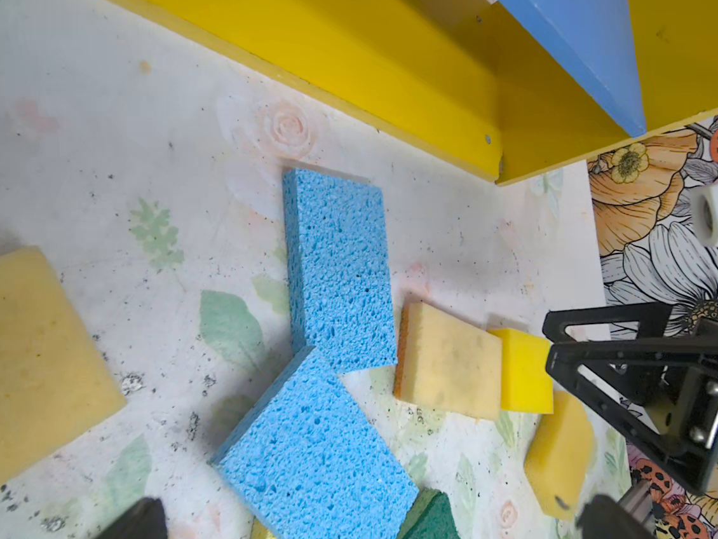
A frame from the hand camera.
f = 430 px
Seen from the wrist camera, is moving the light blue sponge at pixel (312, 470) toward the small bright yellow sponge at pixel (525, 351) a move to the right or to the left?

Right.

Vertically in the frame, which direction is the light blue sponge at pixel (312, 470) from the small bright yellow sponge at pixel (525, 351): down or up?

Down.

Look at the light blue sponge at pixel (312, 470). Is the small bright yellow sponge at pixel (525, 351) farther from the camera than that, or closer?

Farther.

